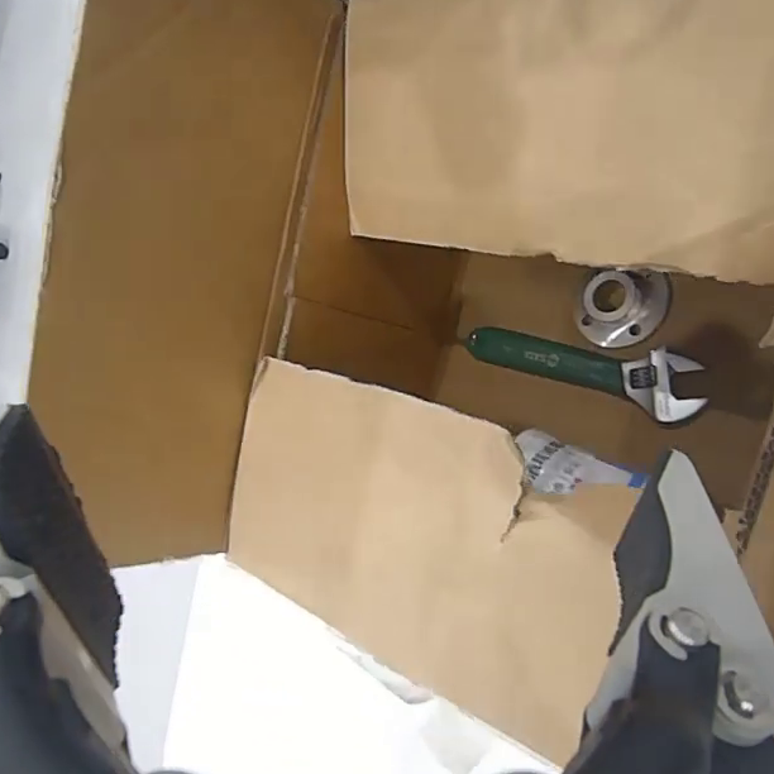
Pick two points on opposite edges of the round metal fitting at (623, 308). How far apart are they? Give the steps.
Real size ≈ 4.9 cm
Edge pixels: (577, 308), (668, 308)
Size in the image = 668 - 577 = 91 px
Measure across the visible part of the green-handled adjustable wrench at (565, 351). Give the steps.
Real size ≈ 13.5 cm
Edge pixels: (489, 326), (708, 400)
Size in the image = √((708 - 489)² + (400 - 326)²) = 231 px
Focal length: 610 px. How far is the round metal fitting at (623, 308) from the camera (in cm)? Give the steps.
Depth = focal length · real size / size in the image = 610 · 4.9 / 91 = 32.8 cm
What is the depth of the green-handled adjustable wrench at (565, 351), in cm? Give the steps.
Depth = focal length · real size / size in the image = 610 · 13.5 / 231 = 35.6 cm
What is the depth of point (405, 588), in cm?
27.1
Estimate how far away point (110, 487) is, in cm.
29.0
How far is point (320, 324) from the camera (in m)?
0.351
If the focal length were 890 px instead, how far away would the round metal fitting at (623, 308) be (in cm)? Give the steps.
Depth = focal length · real size / size in the image = 890 · 4.9 / 91 = 47.9 cm
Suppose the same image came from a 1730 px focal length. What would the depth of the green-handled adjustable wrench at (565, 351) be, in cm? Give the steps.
Depth = focal length · real size / size in the image = 1730 · 13.5 / 231 = 101.1 cm
